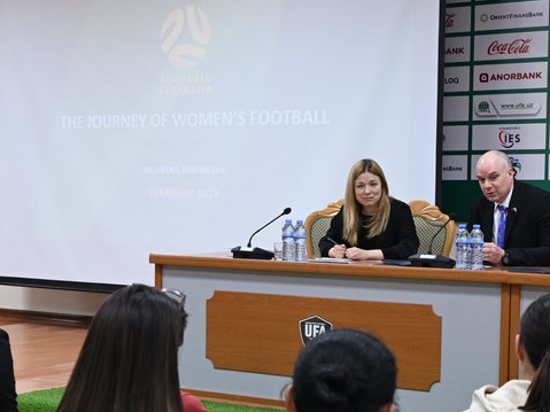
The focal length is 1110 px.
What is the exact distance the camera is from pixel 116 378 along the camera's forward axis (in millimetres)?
2036

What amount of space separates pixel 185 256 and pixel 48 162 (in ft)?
14.1

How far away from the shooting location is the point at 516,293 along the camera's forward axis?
13.0ft

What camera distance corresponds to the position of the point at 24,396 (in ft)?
15.3

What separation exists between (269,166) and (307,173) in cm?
31

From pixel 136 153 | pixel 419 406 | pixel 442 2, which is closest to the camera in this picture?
pixel 419 406

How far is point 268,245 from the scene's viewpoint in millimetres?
7702

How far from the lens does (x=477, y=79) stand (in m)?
7.11

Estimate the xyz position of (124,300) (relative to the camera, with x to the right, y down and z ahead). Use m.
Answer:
(-0.29, 0.18, 2.12)

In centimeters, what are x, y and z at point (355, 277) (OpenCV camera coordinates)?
(31, 28, 428)

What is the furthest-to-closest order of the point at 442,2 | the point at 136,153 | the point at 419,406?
1. the point at 136,153
2. the point at 442,2
3. the point at 419,406

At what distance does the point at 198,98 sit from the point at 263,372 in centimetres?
380

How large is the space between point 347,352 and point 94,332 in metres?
0.53

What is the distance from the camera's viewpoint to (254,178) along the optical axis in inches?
302

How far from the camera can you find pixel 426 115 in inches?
272

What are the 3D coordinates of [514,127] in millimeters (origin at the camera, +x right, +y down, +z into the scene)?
(1485, -480, 7000)

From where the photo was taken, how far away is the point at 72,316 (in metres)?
9.05

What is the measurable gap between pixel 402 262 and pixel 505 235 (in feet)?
2.59

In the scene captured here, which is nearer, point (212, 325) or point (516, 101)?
point (212, 325)

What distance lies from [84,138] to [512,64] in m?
3.32

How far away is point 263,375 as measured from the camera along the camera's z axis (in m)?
4.45

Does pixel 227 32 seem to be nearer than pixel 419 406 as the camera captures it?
No

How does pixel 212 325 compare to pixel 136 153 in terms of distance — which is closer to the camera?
pixel 212 325
